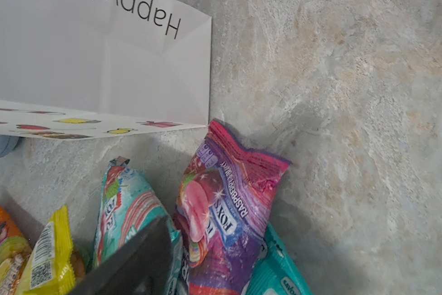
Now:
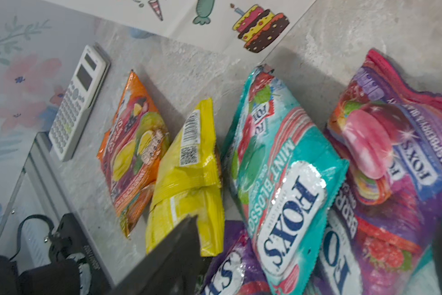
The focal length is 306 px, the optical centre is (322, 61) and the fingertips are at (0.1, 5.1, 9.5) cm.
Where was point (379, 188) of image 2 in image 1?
[200, 249]
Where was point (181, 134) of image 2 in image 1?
[34, 253]
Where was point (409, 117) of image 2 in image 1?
[223, 178]
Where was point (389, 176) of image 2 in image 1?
[207, 235]
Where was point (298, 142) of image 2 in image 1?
[139, 227]
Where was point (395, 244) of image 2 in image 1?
out of view
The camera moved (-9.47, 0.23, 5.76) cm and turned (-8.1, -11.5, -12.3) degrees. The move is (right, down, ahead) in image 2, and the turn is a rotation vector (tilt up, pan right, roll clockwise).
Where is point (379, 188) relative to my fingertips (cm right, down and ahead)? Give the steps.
Same point in image 1: (200, 249)
Lens distortion: small
With the camera's turn undone = (200, 249) rotated by (8.1, 11.5, 12.3) degrees = (244, 165)
Parallax in x = 244 - 379 = -135 px
Pixels from centre = 244 - 322 = -78 px
Depth = (focal length * move right - pixels from centre * move ahead) / parallax = (306 * (-9.47) - (-78) * 5.76) / (-135) = (-2897.82 - (-449.28)) / (-135) = -2448.54 / (-135) = 18.1 cm
Right of the camera ≈ 3.4 cm
Down from the camera ≈ 7.0 cm
Offset = (right, down, depth) - fingertips = (3.4, 7.0, 18.1) - (0.1, 5.1, 9.5) = (3.3, 1.9, 8.6) cm
If I closed now, would that point be between the fingertips? no
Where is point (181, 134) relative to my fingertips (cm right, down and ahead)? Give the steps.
Same point in image 1: (34, 253)
Lens distortion: small
With the camera's turn undone = (34, 253) rotated by (8.1, 11.5, 12.3) degrees = (122, 129)
Parallax in x = 122 - 181 = -59 px
Pixels from centre = 122 - 322 = -200 px
Depth = (focal length * move right - pixels from centre * move ahead) / parallax = (306 * (-9.47) - (-200) * 5.76) / (-59) = (-2897.82 - (-1152)) / (-59) = -1745.82 / (-59) = 29.6 cm
Right of the camera ≈ -13.6 cm
Down from the camera ≈ 6.6 cm
Offset = (right, down, depth) - fingertips = (-13.6, 6.6, 29.6) - (0.1, 5.1, 9.5) = (-13.7, 1.5, 20.1) cm
If I closed now, would that point be between the fingertips? no
